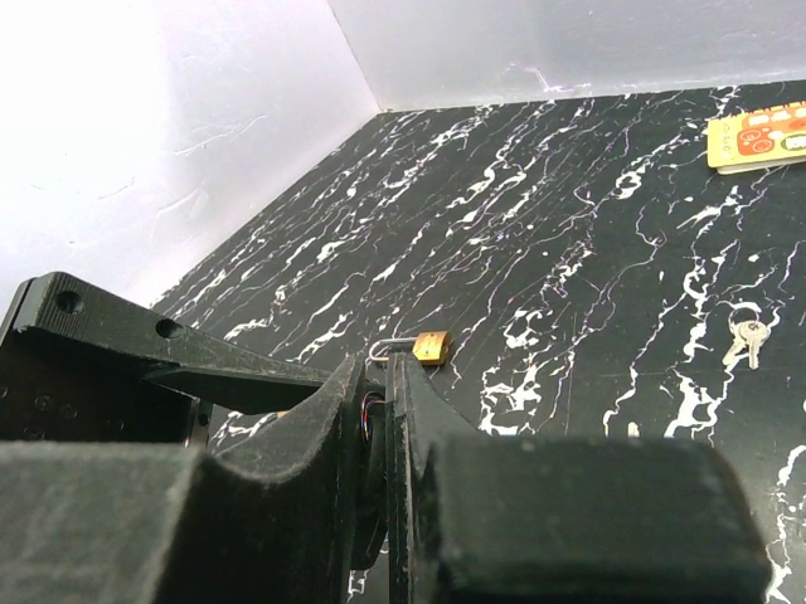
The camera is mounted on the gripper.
gripper aperture needed for the brass padlock at pixel [432, 345]? Report lengths in m. Just the number. 0.029
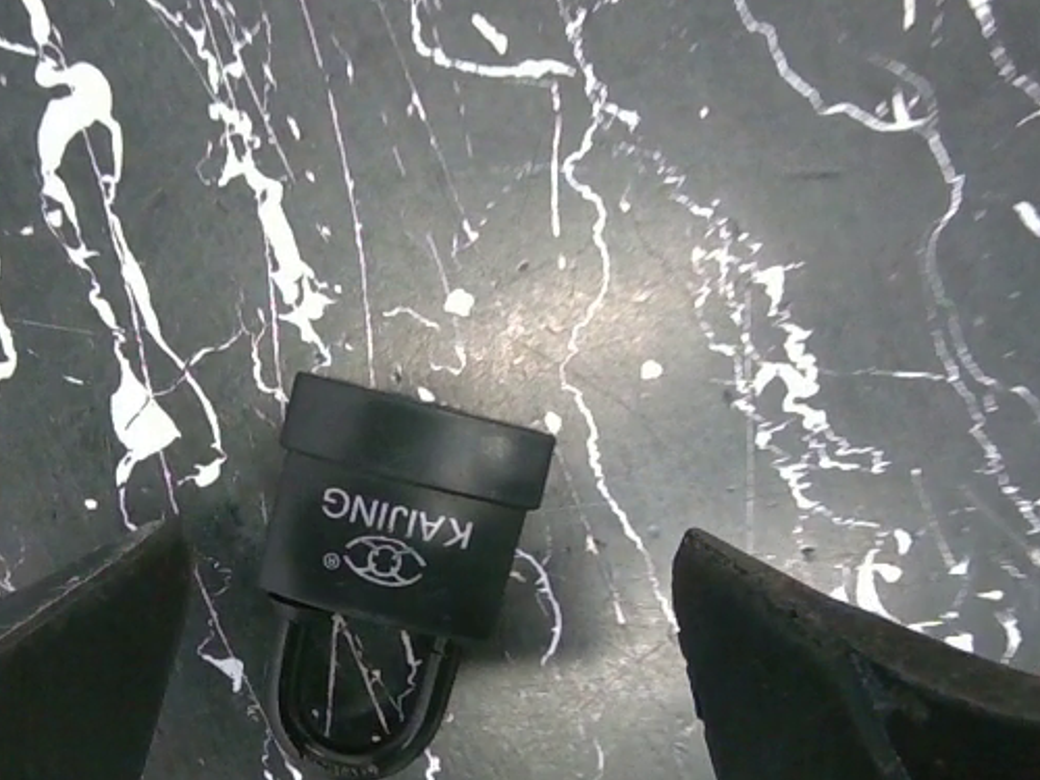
gripper aperture needed for the black padlock at pixel [406, 496]? Report lengths in m. Just the number. 0.051
